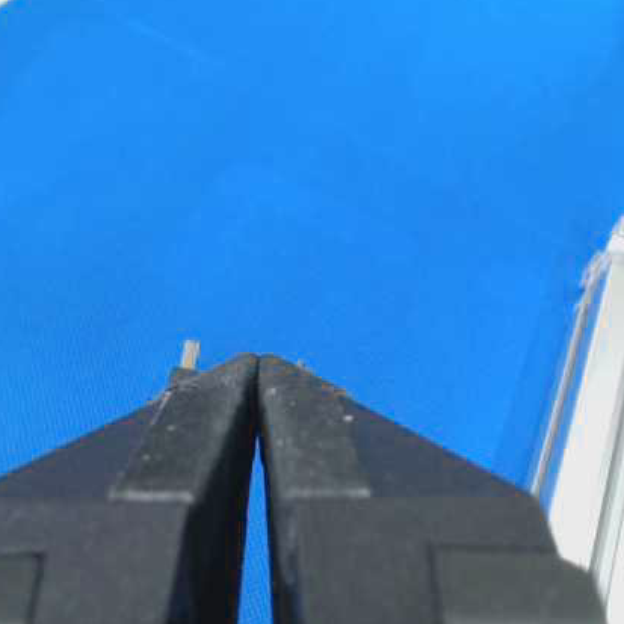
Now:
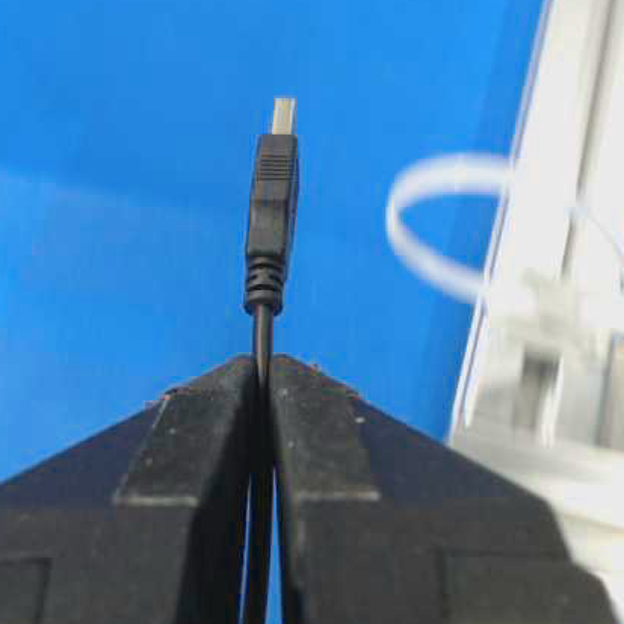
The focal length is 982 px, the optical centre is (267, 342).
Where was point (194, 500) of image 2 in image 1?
on the gripper
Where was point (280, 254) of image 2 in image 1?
moved
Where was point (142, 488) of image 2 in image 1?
on the gripper
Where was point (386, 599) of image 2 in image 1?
on the gripper
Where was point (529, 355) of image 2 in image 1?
out of view
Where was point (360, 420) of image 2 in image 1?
on the gripper
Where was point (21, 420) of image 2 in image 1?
out of view
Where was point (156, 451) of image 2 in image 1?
on the gripper
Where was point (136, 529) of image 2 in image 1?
on the gripper
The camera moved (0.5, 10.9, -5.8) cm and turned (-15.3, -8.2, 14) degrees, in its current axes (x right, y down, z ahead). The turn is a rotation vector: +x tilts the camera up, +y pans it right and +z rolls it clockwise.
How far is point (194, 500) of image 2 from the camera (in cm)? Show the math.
In image 1: it moves with the camera, so can't triangulate
Estimated depth ~ 9.7 cm
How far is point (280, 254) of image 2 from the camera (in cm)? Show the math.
In image 1: it moved, so can't triangulate
Estimated depth ~ 14.5 cm
